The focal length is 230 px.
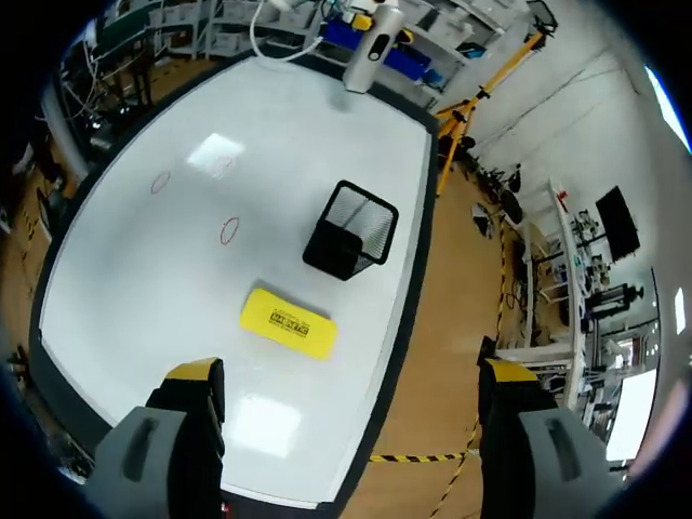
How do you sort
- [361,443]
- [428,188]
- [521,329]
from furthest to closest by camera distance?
1. [521,329]
2. [428,188]
3. [361,443]

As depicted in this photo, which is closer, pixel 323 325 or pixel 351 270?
pixel 323 325

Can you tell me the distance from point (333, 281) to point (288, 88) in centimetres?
46.5

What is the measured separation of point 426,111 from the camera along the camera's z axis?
0.600 m

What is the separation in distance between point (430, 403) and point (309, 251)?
134.3cm

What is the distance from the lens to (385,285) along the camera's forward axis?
1.107 feet

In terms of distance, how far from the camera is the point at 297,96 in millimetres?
400

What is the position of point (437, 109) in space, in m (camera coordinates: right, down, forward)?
(0.812, -1.475, 1.689)

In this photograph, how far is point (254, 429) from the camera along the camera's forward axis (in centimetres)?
20.9

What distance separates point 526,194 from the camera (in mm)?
2124

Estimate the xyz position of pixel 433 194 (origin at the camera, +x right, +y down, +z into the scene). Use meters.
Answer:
(0.176, -0.154, 0.456)

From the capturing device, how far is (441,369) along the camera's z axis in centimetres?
125.6

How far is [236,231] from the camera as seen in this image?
0.276 meters

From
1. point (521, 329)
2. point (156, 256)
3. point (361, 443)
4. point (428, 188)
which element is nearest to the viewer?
point (156, 256)

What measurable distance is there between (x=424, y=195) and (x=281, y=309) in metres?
0.357

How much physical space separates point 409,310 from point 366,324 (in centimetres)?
8.2

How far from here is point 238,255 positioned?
26.8 centimetres

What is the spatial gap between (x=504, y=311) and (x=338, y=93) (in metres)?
2.011

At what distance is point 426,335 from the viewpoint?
1.279m

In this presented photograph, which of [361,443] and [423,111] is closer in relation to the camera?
[361,443]

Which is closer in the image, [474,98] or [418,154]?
[418,154]

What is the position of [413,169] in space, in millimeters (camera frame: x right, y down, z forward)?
(134, -208, 452)

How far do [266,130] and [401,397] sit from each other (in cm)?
132.8
